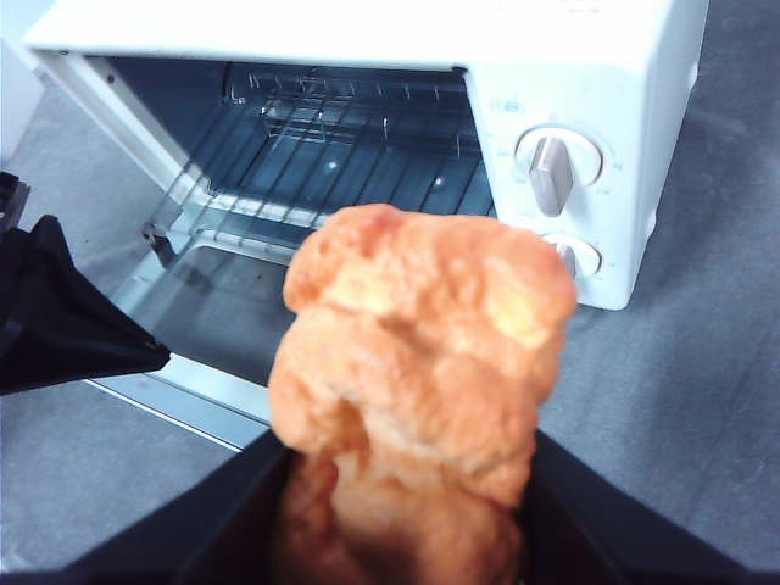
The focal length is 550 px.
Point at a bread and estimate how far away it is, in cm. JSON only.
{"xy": [416, 366], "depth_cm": 8.1}
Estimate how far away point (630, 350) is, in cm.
33.7
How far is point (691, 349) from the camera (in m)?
0.327
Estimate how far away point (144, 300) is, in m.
0.481
